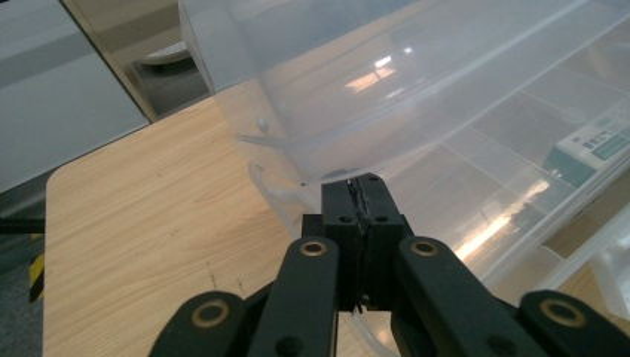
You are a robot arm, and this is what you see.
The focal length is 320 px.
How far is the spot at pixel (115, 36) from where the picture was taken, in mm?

1167

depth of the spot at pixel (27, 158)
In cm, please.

122.0

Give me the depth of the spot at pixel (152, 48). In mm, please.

1255

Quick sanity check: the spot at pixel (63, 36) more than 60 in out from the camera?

No

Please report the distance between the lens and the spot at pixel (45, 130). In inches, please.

47.1

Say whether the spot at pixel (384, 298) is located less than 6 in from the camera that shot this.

Yes

